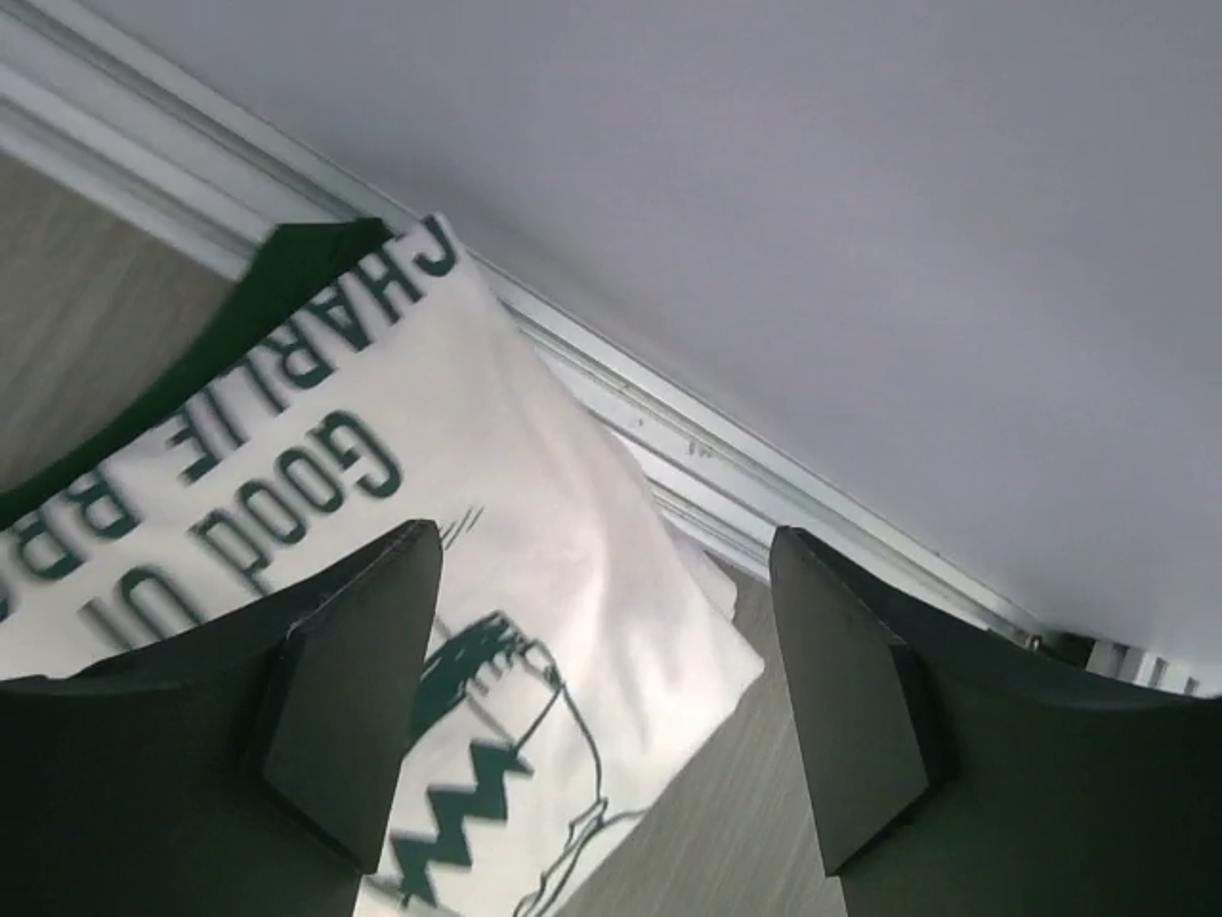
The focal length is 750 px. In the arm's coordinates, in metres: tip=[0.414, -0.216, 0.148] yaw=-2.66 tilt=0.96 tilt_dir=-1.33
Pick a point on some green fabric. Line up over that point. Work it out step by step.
Green fabric: at (308, 256)
Going straight down, the gripper lands at: (507, 526)
Gap right in the image ≈ -0.063 m
Gap up in the image ≈ 0.091 m
Image right, in the arm's axes = (cos(yaw), sin(yaw)) = (cos(-2.66), sin(-2.66)) = (-0.886, -0.463)
Image up, in the arm's axes = (-sin(yaw), cos(yaw)) = (0.463, -0.886)
Move = gap right × image right + gap up × image up = -0.063 × (-0.886, -0.463) + 0.091 × (0.463, -0.886) = (0.098, -0.051) m
Target = tip + move = (0.414, -0.216) + (0.098, -0.051) = (0.512, -0.267) m
Length of the move = √(0.098² + (-0.051)²) = 0.110 m
Lined up before the move (within 0.02 m)? 0.110 ≥ 0.02, so no
